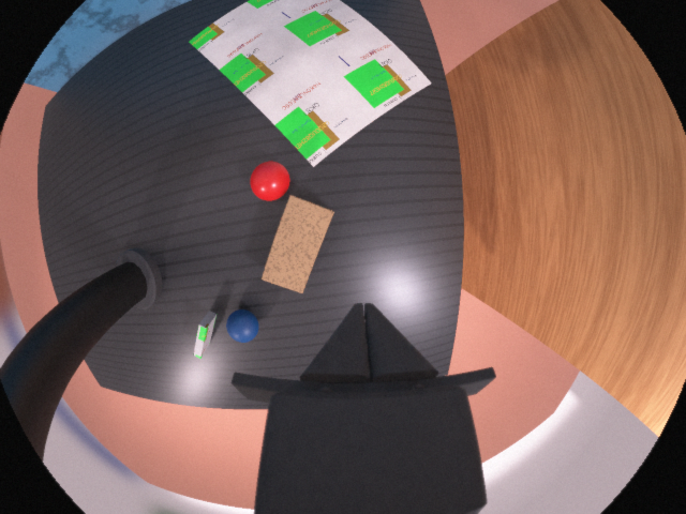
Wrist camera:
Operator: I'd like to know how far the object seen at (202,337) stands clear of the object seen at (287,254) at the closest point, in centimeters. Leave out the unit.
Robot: 10.3
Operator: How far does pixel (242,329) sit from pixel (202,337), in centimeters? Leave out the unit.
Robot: 6.4
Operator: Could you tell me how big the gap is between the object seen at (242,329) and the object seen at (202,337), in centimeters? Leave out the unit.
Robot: 2.3
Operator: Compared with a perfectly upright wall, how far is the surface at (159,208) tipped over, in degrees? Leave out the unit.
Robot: 90
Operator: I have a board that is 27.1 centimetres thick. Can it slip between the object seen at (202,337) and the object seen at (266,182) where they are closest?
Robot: no
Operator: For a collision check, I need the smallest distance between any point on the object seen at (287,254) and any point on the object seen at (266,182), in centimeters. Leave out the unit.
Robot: 0.7
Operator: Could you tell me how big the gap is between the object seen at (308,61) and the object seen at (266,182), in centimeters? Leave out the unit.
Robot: 3.0
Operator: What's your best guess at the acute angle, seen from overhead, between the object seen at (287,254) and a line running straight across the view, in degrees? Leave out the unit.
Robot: 68
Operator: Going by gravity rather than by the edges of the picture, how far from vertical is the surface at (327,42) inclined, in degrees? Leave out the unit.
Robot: 90
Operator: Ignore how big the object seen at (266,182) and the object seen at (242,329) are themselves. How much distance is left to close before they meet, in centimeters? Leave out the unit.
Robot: 13.7
